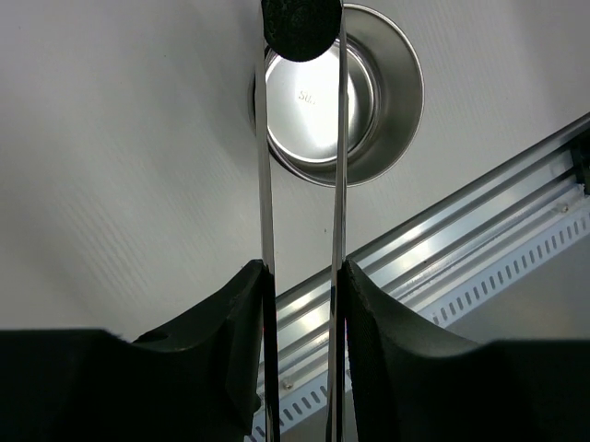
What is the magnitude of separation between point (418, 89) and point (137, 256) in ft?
0.83

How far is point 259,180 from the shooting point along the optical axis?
0.30 meters

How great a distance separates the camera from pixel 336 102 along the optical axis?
29.5cm

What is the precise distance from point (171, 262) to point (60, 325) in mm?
103

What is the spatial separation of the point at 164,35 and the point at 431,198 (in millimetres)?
270

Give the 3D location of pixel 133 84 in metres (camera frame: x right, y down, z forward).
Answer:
(-0.122, -0.101, 0.262)

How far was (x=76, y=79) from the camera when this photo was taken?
252 millimetres

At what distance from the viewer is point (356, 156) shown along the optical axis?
294 millimetres

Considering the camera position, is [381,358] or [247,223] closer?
[381,358]

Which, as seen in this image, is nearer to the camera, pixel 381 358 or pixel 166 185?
pixel 381 358

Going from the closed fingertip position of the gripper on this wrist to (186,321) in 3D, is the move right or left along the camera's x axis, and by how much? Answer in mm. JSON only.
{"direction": "left", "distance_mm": 27}

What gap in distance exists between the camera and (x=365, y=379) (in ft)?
0.30

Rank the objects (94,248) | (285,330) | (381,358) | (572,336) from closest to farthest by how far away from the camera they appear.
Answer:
1. (381,358)
2. (94,248)
3. (285,330)
4. (572,336)

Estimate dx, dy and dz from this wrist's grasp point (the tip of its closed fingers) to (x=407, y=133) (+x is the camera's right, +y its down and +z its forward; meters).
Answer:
(0.079, -0.084, 0.115)

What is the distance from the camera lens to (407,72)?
0.839 feet

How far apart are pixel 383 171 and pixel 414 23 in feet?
0.48

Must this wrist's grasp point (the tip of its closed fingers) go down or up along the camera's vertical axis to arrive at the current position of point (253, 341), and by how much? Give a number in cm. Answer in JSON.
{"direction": "down", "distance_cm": 1.8}

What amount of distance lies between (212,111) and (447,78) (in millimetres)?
211

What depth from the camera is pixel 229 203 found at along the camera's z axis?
302 millimetres

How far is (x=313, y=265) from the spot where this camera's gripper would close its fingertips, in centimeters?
19.0

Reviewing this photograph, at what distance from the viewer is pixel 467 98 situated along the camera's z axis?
1.093ft

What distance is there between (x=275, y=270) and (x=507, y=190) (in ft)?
0.84

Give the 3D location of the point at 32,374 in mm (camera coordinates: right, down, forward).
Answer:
(-24, 14, 32)

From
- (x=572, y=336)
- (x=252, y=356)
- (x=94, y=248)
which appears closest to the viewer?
(x=252, y=356)

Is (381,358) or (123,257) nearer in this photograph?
(381,358)

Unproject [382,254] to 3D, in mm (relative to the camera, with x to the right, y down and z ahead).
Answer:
(81, 32, 354)

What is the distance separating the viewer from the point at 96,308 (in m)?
0.30
